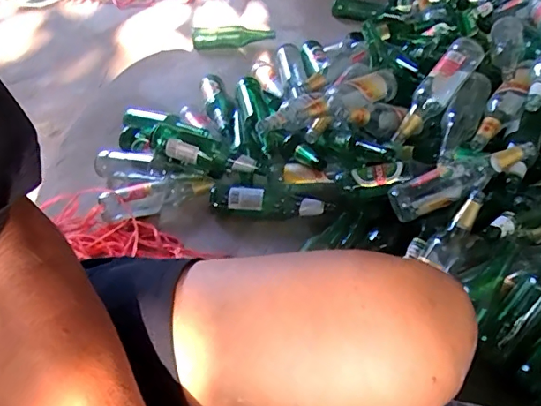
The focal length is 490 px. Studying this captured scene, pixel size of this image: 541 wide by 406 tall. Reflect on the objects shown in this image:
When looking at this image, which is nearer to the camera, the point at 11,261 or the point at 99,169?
the point at 11,261

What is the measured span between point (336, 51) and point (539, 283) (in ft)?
2.877

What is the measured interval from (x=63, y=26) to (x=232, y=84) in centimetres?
93.0

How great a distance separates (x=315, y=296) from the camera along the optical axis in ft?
1.023

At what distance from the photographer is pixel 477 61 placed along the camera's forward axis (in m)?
1.069

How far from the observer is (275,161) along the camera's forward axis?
1122 mm

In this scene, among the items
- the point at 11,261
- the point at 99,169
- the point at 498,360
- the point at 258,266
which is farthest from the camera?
the point at 99,169

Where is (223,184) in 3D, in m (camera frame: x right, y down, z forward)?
(-0.104, -0.040, 1.098)

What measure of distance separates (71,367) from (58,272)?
6.2 cm

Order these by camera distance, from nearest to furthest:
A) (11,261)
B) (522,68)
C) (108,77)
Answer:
(11,261), (522,68), (108,77)

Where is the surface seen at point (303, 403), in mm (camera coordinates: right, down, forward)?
(20, 125, 307)

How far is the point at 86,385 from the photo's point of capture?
0.261 metres

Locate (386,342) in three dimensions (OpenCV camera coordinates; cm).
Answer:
(6.8, 8.2, 28.8)

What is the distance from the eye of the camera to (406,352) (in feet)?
0.937

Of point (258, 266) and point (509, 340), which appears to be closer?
point (258, 266)

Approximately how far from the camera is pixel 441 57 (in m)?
1.072

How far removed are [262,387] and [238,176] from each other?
0.836 metres

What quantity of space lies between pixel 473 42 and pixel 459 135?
208mm

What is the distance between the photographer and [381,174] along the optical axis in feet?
3.205

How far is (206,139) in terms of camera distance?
1.142m

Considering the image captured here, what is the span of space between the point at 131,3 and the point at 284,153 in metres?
1.313

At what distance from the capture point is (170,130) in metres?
1.178
